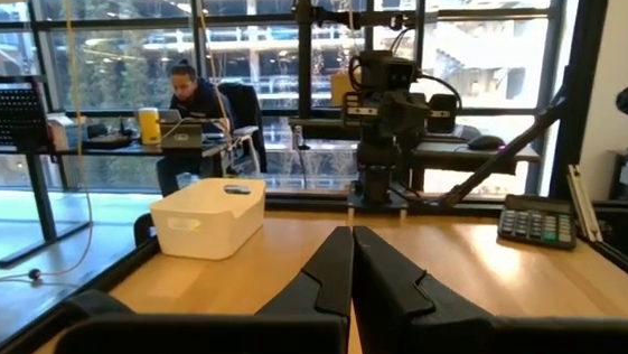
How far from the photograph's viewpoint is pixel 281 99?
3.506 meters

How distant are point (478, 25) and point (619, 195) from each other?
76.28 inches

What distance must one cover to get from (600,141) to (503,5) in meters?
1.461

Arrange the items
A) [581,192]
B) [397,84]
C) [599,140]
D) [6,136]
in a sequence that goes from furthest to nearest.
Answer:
[599,140] → [6,136] → [581,192] → [397,84]

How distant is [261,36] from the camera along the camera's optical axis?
3423 mm

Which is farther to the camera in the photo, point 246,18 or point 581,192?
point 246,18

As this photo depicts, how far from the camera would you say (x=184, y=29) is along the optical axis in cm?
344.8

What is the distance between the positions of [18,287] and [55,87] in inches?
92.92

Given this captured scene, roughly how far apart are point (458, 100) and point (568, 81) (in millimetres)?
246

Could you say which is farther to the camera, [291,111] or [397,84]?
[291,111]

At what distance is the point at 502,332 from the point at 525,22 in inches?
155.86

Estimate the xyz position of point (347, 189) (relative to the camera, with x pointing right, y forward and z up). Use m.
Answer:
(0.083, 0.898, -0.032)

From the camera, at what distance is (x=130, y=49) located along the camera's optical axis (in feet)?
11.583

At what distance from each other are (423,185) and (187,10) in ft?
10.400

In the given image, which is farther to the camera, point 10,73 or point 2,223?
point 10,73

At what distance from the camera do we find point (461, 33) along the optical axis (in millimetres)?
3328

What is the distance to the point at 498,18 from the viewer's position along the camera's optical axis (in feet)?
10.676

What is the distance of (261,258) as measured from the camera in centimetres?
57.4

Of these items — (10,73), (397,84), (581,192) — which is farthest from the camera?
(10,73)

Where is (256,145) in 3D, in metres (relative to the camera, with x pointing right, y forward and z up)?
(-0.476, 3.043, 0.265)

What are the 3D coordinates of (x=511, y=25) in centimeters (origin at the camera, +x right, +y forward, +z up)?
(178.9, 324.9, 137.7)

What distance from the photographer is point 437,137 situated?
125.7 centimetres

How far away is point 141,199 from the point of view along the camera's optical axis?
12.029 feet
